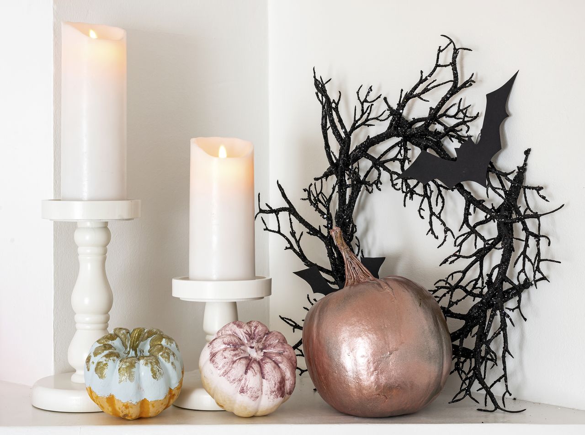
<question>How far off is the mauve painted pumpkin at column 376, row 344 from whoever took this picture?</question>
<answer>Approximately 1.010 m</answer>
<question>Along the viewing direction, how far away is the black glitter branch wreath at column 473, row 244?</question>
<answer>Approximately 1.156 m</answer>
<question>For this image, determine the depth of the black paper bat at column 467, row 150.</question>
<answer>Approximately 1.107 m</answer>
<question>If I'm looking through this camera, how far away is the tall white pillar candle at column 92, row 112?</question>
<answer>Approximately 1.100 m</answer>
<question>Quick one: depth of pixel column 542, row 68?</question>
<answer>Approximately 1.094 m</answer>
